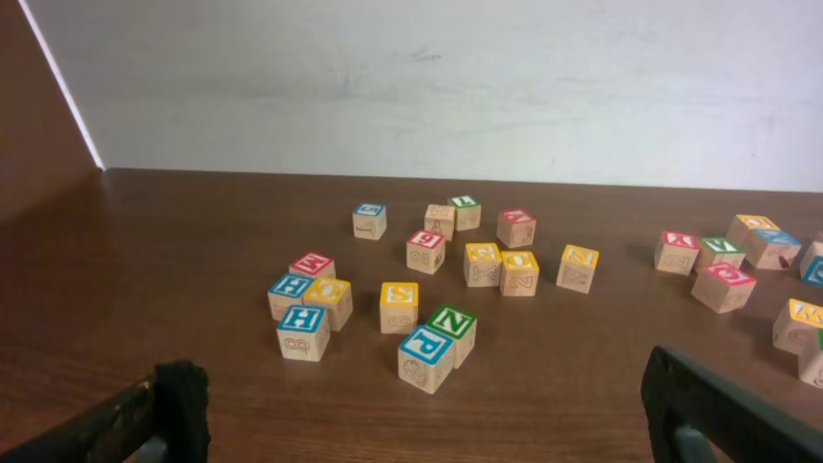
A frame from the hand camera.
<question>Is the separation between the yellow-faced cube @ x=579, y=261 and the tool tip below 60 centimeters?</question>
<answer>Yes</answer>
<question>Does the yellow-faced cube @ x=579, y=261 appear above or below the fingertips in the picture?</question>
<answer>In the picture, the yellow-faced cube @ x=579, y=261 is above the fingertips.</answer>
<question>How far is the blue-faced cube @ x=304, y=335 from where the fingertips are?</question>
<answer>Looks like 23 centimeters.</answer>
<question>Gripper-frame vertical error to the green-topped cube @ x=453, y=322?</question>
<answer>For the arm to point straight at the green-topped cube @ x=453, y=322, its up/down shift in the gripper frame is 12 centimeters down.</answer>
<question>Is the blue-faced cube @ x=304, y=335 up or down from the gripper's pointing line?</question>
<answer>In the gripper's frame, pointing straight at the blue-faced cube @ x=304, y=335 requires the gripper to move down.</answer>
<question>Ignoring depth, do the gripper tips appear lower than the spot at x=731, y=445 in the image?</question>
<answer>No.</answer>
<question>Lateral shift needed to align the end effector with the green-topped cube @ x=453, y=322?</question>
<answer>3 centimeters to the right.</answer>
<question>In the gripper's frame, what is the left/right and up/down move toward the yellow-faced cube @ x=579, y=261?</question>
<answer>The gripper should go 16 centimeters to the right and 12 centimeters down.</answer>
